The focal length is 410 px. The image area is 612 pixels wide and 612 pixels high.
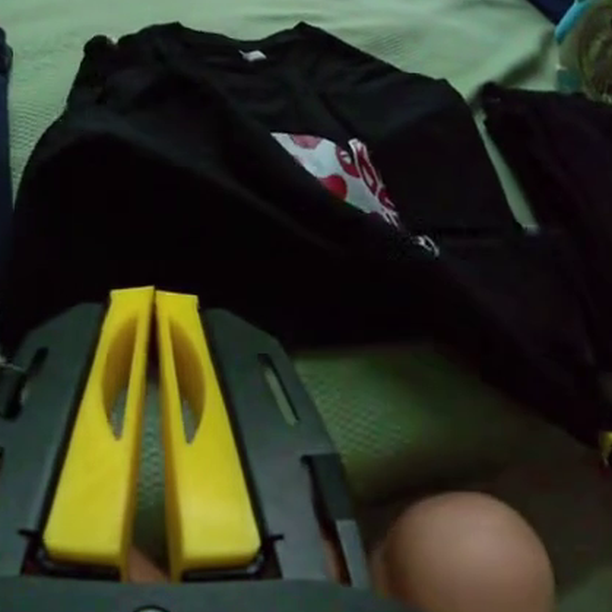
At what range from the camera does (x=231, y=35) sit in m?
0.446

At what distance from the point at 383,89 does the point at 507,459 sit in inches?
16.35

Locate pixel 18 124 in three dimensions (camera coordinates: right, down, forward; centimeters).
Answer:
(-25.4, -17.8, 29.6)

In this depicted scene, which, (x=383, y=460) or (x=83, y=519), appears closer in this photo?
(x=83, y=519)

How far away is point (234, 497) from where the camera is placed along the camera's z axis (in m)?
0.070

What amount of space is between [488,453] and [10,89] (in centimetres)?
56.8

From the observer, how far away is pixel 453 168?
0.431 metres

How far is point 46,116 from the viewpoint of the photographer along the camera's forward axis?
309 millimetres

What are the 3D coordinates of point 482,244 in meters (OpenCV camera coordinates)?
(0.179, -0.059, 0.405)

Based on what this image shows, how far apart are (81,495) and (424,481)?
1.003 ft

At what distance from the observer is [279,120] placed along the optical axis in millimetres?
396

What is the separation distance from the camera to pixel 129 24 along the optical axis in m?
0.412

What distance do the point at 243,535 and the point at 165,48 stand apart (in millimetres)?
470

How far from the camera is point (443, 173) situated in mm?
426

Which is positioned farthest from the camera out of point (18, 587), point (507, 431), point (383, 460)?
point (507, 431)

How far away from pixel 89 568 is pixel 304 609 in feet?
0.116

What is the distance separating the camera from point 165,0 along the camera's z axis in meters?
0.461

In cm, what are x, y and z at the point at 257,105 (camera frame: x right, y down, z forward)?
(-3.8, -20.4, 39.6)

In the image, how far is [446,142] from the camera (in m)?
0.442

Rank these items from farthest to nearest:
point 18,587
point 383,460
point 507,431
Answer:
point 507,431, point 383,460, point 18,587

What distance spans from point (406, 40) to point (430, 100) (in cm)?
17.4

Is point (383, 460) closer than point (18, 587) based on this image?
No
